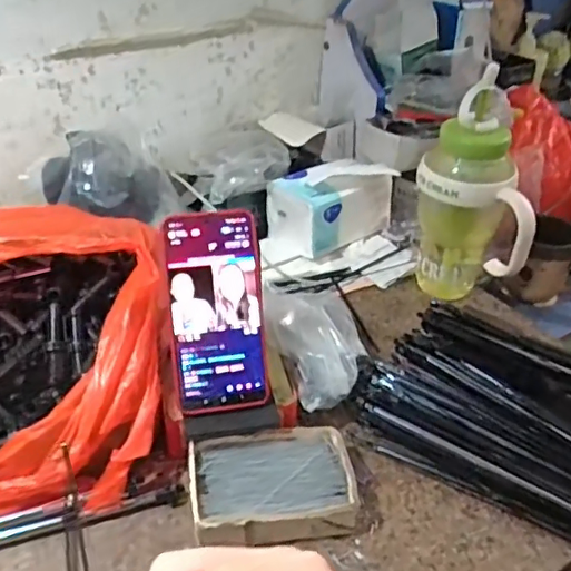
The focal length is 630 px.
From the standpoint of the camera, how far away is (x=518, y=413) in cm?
57.3

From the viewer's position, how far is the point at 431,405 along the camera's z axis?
593mm

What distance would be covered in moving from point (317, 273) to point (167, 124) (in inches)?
11.33

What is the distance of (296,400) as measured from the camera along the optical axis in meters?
0.568

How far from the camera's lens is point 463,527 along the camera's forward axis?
517 millimetres

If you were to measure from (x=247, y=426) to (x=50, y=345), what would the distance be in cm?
18.8

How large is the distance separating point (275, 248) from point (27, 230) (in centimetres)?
34.1

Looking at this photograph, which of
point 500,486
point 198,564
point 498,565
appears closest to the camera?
point 198,564

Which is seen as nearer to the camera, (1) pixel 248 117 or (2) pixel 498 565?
(2) pixel 498 565

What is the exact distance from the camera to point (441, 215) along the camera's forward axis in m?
0.722

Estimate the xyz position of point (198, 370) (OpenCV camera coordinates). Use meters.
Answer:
(-0.072, 0.070, 0.523)

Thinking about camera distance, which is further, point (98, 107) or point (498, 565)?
point (98, 107)

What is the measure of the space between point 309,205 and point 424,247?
15.3 centimetres

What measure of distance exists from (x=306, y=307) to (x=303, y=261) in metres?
0.185

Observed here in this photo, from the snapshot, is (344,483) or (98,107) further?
(98,107)

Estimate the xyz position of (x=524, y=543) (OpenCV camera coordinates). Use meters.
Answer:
(0.194, 0.209, 0.509)

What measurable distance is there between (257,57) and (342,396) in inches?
20.95

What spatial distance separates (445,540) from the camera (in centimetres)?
50.3

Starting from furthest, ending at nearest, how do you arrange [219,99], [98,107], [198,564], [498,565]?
[219,99] → [98,107] → [498,565] → [198,564]

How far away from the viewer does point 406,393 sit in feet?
1.985

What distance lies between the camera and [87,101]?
78.0 centimetres

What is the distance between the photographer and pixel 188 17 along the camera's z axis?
0.785 metres

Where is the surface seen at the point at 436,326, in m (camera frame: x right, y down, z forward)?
(0.153, 0.042, 0.638)
